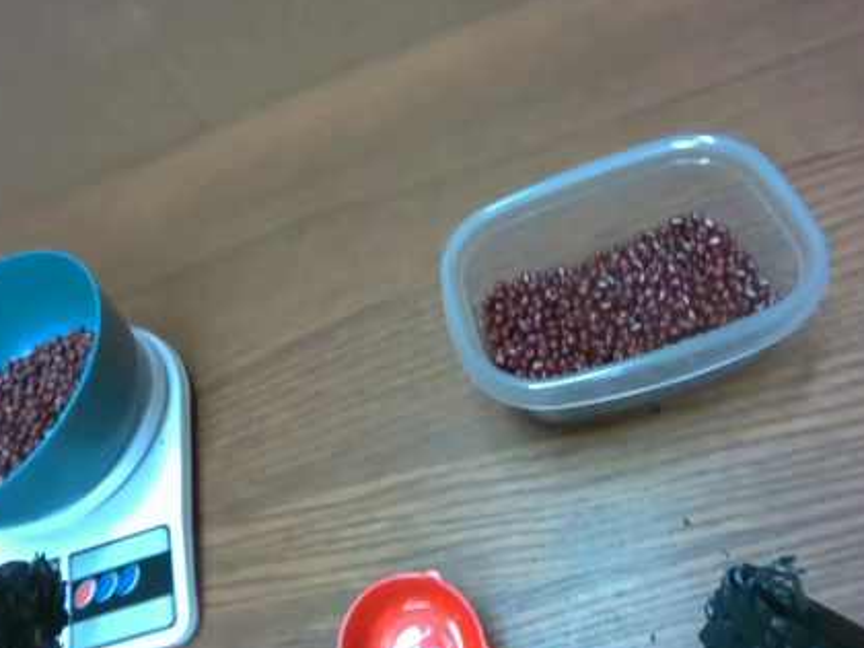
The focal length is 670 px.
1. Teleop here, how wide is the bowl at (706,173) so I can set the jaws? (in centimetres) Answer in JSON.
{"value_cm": 15.9}
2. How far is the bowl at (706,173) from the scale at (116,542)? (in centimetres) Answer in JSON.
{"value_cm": 37.1}
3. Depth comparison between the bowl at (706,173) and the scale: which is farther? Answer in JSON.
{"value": "scale"}
